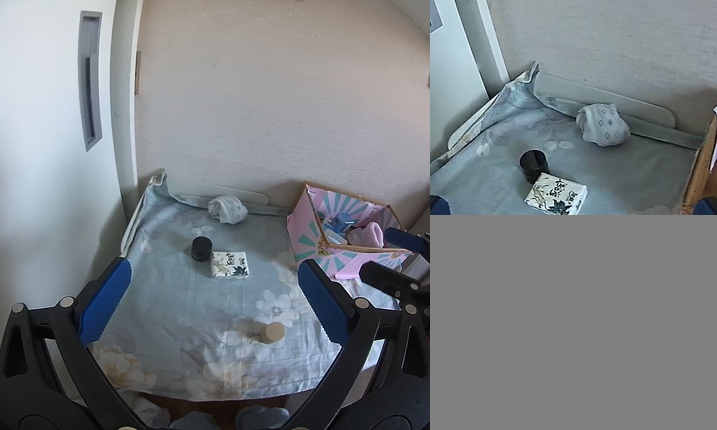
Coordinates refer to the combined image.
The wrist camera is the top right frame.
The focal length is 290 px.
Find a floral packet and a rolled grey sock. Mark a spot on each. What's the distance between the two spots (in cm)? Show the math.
Floral packet: pixel (557, 197), depth ≈ 31.5 cm
Rolled grey sock: pixel (603, 124), depth ≈ 37.1 cm
Gap in the image plane ≈ 9.9 cm
Depth gap = 37.1 - 31.5 = 5.6 cm
Distance = sqrt(gap in the image plane^2 + depth gap^2) = sqrt(9.9^2 + 5.6^2) = 11.4 cm
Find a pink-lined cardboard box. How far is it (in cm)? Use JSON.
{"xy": [699, 173], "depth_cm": 23.1}
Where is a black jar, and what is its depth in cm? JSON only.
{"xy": [534, 163], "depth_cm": 34.9}
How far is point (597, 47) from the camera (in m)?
0.37
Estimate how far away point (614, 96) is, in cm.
40.6
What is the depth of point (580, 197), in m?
0.31
